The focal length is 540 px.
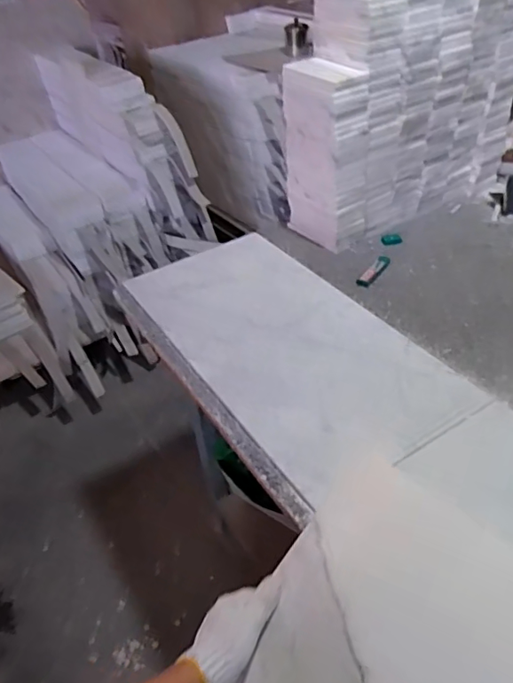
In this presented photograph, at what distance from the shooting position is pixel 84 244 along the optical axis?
74.17 inches

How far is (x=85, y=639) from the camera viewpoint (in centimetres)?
140.8

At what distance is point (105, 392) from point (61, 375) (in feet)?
0.52

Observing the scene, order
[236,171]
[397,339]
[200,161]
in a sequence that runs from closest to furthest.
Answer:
[397,339], [236,171], [200,161]

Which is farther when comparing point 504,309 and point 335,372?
point 504,309

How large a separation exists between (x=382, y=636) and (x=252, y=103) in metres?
1.97

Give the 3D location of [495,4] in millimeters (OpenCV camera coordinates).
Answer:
(432, -608, 974)

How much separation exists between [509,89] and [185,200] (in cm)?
111.9

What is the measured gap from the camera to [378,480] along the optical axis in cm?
64.4

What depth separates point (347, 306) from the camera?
92.6 centimetres

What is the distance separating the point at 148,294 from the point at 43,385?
1.03m

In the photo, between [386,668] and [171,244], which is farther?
[171,244]

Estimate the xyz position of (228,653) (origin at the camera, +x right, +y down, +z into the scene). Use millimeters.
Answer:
(-28, 309, 535)

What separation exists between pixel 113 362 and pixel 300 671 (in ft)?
5.18

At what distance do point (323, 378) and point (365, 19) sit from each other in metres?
0.59

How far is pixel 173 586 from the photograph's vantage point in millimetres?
1449

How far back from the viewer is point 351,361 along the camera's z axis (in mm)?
811

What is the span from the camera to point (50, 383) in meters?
1.88

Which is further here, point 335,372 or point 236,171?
point 236,171

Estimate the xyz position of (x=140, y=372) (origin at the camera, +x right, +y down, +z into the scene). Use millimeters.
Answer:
(-430, 114, 2005)

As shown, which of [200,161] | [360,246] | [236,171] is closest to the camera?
[360,246]

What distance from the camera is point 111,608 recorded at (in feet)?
4.63

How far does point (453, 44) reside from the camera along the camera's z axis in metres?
0.97
